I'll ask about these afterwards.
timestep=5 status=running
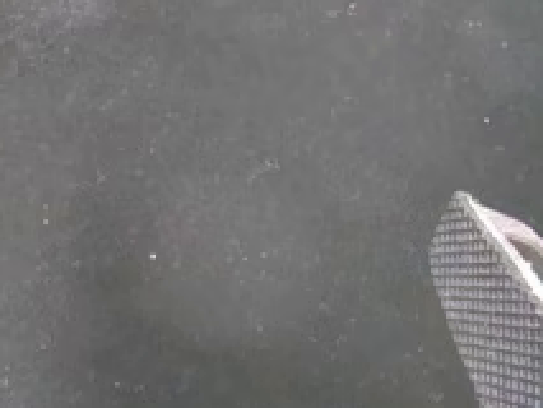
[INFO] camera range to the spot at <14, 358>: 0.190 meters.
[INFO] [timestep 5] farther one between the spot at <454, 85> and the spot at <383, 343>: The spot at <454, 85>.
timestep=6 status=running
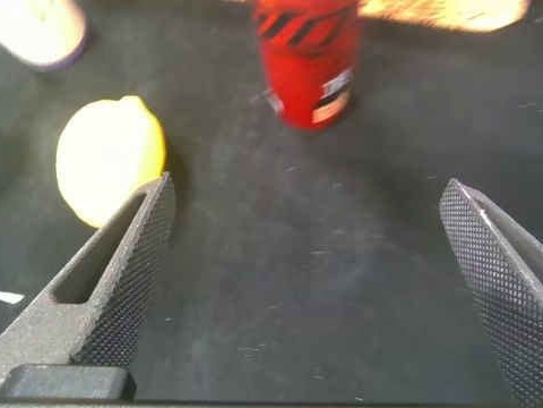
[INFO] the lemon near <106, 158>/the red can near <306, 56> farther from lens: The lemon.
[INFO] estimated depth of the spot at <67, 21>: 0.293 meters.
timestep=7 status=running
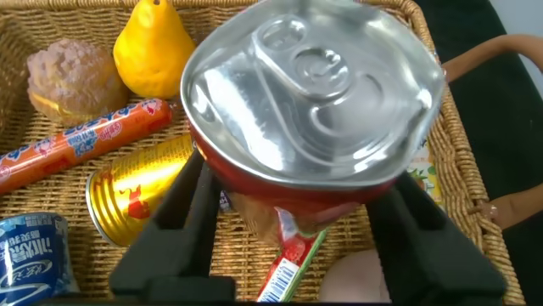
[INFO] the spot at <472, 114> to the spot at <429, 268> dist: 0.273 meters.
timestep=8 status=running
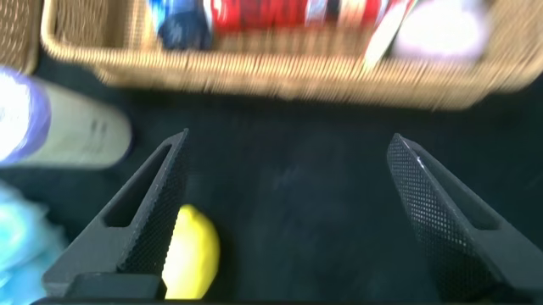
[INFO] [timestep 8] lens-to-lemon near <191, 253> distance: 0.225 meters.
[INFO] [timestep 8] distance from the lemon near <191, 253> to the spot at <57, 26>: 0.231 meters.
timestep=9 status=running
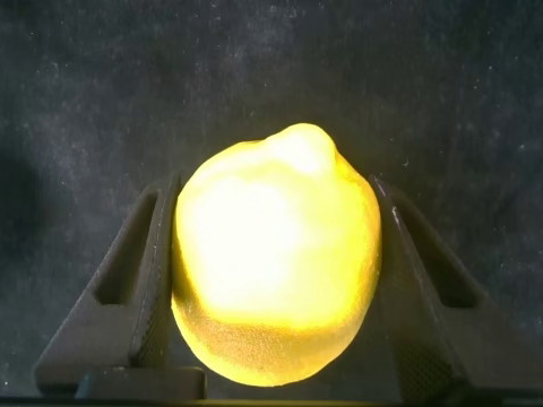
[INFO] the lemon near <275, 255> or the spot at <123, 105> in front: The lemon near <275, 255>.
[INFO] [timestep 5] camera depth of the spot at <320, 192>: 0.228 meters.
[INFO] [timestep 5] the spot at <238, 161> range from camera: 0.226 meters.
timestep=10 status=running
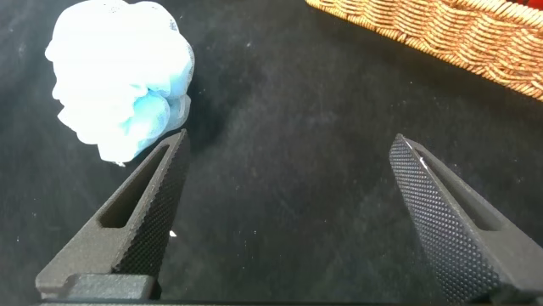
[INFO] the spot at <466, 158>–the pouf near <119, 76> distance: 0.279 meters.
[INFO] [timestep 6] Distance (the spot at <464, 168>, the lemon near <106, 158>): 0.243 meters.
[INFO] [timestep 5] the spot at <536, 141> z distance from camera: 0.250 meters.
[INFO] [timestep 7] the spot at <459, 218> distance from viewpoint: 0.184 meters.
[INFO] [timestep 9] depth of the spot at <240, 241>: 0.097 meters.
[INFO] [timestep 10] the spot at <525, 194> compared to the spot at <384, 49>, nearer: The spot at <525, 194>.
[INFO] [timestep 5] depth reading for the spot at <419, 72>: 0.250 meters.
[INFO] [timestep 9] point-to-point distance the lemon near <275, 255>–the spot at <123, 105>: 0.074 meters.
